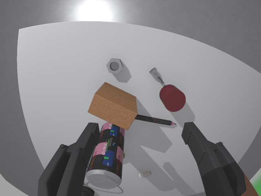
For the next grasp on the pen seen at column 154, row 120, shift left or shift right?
The pen seen at column 154, row 120? right.
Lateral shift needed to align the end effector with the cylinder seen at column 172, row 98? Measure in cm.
Roughly 5.7 centimetres to the right for the cylinder seen at column 172, row 98.
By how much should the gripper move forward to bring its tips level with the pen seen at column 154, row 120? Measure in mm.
101 millimetres in the pointing direction.
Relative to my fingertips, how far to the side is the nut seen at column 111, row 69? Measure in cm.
About 5.0 centimetres to the left.
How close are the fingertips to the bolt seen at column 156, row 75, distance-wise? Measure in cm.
It measures 11.6 centimetres.
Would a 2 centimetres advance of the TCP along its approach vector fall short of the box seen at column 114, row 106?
Yes
